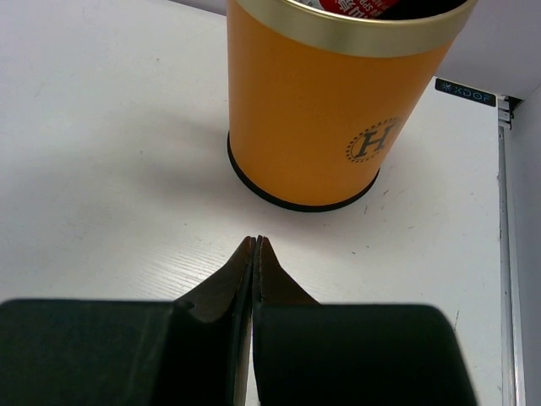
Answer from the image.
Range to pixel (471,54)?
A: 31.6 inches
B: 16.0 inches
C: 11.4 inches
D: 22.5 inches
D
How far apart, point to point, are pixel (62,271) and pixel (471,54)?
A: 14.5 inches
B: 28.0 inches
B
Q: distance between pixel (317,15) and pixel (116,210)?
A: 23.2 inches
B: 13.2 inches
B
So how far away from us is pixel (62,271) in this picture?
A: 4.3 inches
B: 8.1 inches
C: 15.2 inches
C
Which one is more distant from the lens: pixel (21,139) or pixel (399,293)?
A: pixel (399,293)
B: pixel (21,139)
B
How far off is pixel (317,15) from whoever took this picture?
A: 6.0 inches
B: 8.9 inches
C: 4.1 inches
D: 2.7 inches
B
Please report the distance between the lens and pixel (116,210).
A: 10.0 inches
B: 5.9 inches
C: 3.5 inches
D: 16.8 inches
D
